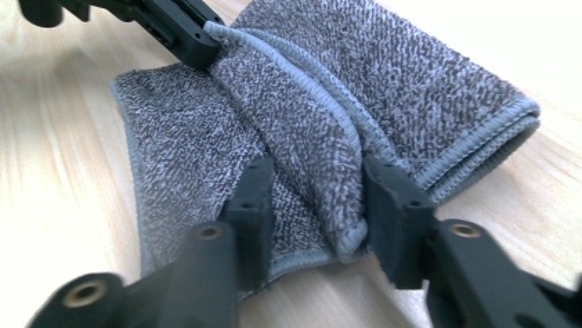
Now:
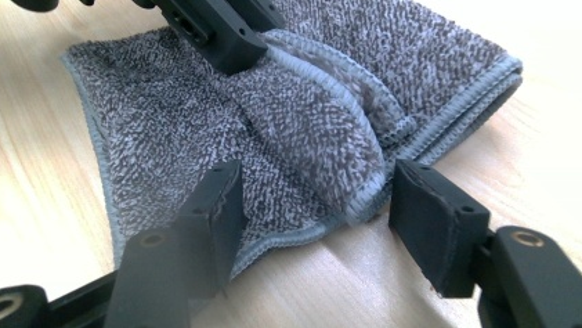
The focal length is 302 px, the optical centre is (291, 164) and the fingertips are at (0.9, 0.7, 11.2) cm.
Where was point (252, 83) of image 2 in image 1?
[273, 111]
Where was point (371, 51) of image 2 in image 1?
[380, 87]
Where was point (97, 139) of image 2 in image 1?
[134, 160]
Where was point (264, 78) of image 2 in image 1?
[283, 105]
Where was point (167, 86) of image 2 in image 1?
[198, 115]
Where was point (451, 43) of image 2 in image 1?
[459, 84]
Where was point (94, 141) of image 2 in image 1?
[132, 162]
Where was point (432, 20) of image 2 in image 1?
[443, 57]
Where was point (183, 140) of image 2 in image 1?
[209, 166]
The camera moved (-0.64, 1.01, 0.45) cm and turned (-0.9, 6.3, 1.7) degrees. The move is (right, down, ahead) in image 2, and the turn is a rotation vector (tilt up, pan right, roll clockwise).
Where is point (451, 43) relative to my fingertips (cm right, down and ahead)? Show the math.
In image 1: (459, 84)
Lens distortion: small
With the camera's turn undone = (459, 84) rotated by (0.9, -6.3, -1.7) degrees = (416, 79)
Disparity in y = 79 - 43 = 36 px
Pixels from centre = 79 - 164 = -85 px
Depth = (focal length * move down - pixels from centre * move ahead) / disparity = (302 * 1.01 - (-85) * 0.45) / 36 = (305.02 - (-38.25)) / 36 = 343.27 / 36 = 9.5 cm
Right of the camera = (x - centre x) * depth / focal length = (451 - 291) * 9.5 / 302 = 5.0 cm
Down from the camera = (y - centre y) * depth / focal length = (43 - 164) * 9.5 / 302 = -3.8 cm
From the fingertips = (right, down, depth) - fingertips = (5.0, -3.8, 9.5) - (0.9, 0.7, 11.2) = (4.1, -4.5, -1.7) cm
Is that point where the fingertips would close? no
